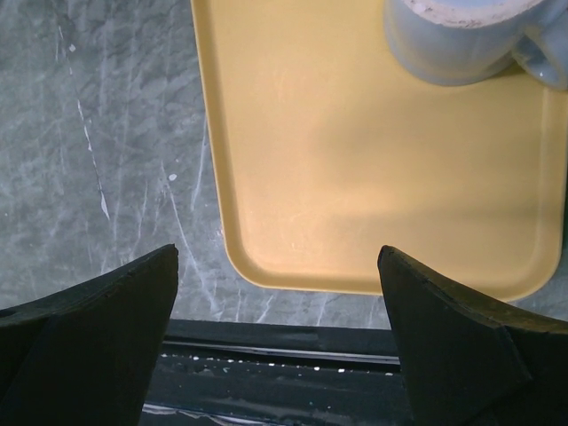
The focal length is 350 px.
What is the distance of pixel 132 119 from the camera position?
0.293m

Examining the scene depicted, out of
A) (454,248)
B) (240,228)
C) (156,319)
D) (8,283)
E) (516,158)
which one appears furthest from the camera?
(8,283)

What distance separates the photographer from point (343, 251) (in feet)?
0.836

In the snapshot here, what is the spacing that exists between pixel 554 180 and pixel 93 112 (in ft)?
1.145

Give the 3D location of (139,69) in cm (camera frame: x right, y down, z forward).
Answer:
(-12.2, -11.4, 27.9)

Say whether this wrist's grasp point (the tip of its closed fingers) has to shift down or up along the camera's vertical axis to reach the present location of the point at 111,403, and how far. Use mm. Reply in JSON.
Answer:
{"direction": "down", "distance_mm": 34}

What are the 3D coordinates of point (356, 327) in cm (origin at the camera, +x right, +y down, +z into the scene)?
(5.1, 8.9, 26.9)

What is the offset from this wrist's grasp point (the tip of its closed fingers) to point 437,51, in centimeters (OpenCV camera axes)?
(6.9, -8.9, 0.3)

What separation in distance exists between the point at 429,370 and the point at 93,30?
33.8cm

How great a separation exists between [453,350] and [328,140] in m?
0.178

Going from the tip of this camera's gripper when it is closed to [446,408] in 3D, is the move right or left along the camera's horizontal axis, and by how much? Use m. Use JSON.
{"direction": "right", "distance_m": 0.044}

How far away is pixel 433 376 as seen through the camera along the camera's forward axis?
3.63 inches

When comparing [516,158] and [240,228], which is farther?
[240,228]

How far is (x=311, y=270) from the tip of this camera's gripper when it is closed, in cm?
12.3

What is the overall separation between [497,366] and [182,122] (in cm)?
26.7

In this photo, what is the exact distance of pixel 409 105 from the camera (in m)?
0.217

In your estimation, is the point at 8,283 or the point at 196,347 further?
the point at 8,283

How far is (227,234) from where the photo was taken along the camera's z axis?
279mm

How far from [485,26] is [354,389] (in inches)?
10.35

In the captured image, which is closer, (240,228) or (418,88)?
(418,88)

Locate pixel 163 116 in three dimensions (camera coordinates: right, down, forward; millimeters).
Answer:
(-103, -77, 282)

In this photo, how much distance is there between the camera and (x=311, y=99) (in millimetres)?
237

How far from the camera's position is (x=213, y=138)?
0.260m

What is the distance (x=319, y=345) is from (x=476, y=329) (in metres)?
0.233

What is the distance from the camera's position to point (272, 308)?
0.954 ft

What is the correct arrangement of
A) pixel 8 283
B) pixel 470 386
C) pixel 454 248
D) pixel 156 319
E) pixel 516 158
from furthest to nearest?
pixel 8 283 → pixel 454 248 → pixel 516 158 → pixel 156 319 → pixel 470 386

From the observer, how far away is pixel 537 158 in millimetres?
200
